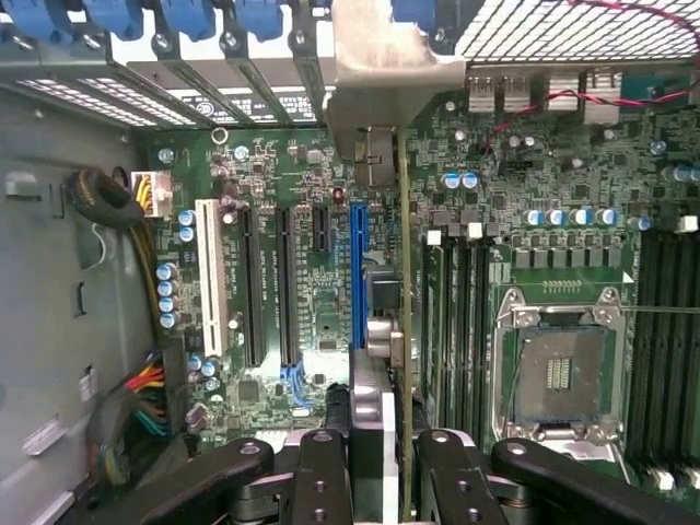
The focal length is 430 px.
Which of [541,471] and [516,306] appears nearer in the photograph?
[541,471]

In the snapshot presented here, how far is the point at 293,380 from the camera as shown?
0.783ft

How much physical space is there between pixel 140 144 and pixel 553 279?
0.243m

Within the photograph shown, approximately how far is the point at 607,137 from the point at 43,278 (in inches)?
10.67

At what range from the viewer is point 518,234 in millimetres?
241

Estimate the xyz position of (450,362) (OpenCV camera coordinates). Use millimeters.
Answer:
(59, 55, 250)

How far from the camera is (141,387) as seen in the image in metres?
0.215

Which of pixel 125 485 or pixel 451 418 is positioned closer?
pixel 125 485

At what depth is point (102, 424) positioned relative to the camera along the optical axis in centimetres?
18.9

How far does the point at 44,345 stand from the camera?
166mm

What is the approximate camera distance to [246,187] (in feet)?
0.778

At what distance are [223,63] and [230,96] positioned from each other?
4.0 cm

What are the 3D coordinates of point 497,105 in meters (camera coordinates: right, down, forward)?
(0.077, -0.084, 0.221)

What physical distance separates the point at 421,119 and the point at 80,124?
6.49 inches

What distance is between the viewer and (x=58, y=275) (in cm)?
17.5

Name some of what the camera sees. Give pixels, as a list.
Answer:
- gpu (405,328)

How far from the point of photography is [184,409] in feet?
0.810

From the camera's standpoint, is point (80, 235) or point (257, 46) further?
point (80, 235)
